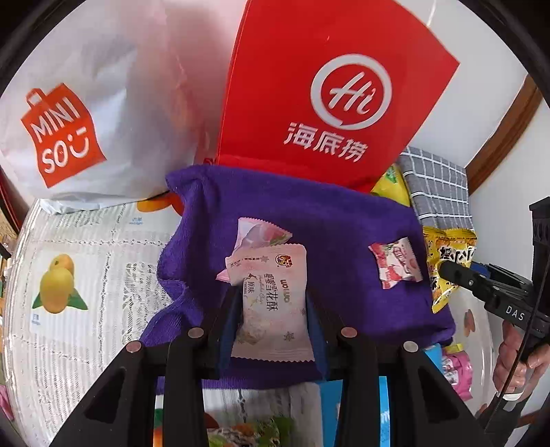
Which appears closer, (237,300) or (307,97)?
(237,300)

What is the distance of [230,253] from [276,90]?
157mm

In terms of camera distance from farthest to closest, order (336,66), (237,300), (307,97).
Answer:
(307,97)
(336,66)
(237,300)

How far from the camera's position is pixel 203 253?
0.585 ft

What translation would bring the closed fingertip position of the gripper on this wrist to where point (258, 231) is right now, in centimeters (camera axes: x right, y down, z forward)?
(-1.1, -4.1, 6.0)

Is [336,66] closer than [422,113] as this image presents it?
Yes

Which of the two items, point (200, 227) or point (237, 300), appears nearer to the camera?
point (237, 300)

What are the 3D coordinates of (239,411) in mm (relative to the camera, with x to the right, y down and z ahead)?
(-26, 141, 129)

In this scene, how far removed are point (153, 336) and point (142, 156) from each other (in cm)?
14.6

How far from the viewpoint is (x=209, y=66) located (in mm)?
191

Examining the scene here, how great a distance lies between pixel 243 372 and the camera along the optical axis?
0.126m

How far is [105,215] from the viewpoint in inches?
7.17

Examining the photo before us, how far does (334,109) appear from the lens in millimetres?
167

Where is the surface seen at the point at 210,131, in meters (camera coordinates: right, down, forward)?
(-0.088, -0.156, 0.270)

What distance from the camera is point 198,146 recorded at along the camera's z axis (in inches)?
8.41

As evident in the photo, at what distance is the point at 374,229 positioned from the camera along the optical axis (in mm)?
278

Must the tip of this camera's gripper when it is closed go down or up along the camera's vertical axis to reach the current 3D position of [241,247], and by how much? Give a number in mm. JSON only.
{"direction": "up", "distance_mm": 27}

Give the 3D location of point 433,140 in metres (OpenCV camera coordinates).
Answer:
(0.360, -0.218, 0.326)

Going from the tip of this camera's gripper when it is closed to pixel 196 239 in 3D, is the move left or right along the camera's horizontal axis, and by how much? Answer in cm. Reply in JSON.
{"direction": "left", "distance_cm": 6.4}

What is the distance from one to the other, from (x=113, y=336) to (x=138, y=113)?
181 mm

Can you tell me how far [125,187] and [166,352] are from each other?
0.176 m

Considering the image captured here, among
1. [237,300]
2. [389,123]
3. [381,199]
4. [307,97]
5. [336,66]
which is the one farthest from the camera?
[381,199]

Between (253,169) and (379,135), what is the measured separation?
150mm

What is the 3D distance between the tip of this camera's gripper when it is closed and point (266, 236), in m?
0.069

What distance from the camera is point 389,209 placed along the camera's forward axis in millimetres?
281

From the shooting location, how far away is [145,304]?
5.99 inches

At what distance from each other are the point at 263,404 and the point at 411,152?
431 mm
